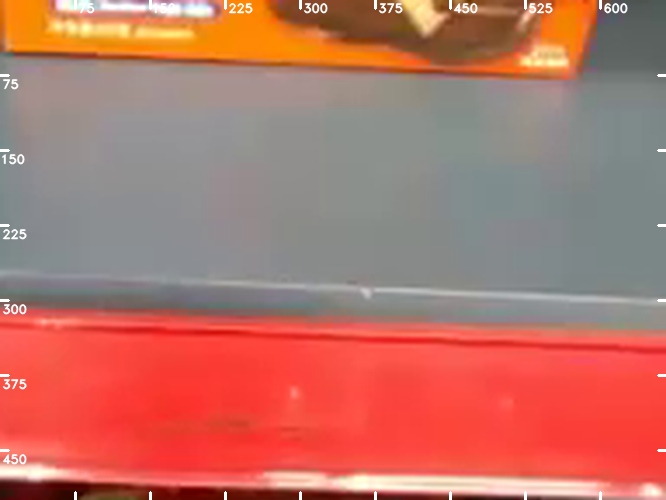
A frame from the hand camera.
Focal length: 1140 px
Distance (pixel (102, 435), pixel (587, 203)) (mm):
135
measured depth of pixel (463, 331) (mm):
264
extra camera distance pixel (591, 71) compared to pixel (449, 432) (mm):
88
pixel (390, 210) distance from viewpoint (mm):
286
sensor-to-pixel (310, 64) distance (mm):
330
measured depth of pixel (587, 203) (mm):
298
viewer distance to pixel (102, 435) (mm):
251
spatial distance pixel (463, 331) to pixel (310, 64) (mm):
104
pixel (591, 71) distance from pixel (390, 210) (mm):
100
